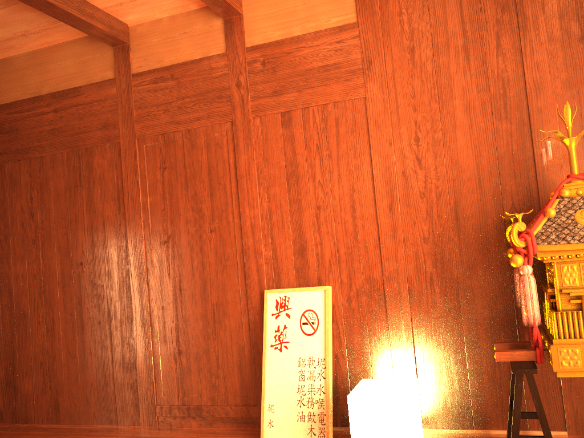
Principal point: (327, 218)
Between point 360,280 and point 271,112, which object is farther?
point 271,112

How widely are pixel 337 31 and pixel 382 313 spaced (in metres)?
1.56

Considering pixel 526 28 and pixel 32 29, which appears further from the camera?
pixel 32 29

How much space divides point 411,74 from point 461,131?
0.41 metres

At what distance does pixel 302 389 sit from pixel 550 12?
227cm

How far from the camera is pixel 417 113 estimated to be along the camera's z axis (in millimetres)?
2658

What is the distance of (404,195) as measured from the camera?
8.75 feet

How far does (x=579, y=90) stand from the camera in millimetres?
2423

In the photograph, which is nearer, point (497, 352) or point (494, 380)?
point (497, 352)

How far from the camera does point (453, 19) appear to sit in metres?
2.61

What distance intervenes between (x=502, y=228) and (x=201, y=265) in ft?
5.66

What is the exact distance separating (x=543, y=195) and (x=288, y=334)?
59.0 inches

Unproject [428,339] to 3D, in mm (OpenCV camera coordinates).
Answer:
(525, 622, 2610)

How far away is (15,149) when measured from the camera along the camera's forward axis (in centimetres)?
349

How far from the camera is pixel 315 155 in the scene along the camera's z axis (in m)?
2.83

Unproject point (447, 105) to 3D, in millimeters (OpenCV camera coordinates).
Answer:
(622, -589, 2611)

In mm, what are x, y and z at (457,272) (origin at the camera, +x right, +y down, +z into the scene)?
(666, 275, 2575)

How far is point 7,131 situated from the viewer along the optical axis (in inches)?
138

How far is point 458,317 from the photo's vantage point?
8.43 feet

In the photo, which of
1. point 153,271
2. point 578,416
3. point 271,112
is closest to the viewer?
point 578,416

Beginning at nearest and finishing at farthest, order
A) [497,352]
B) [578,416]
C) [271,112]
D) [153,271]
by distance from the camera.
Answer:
[497,352], [578,416], [271,112], [153,271]

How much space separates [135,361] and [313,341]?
1.25 metres

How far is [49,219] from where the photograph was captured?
339 centimetres
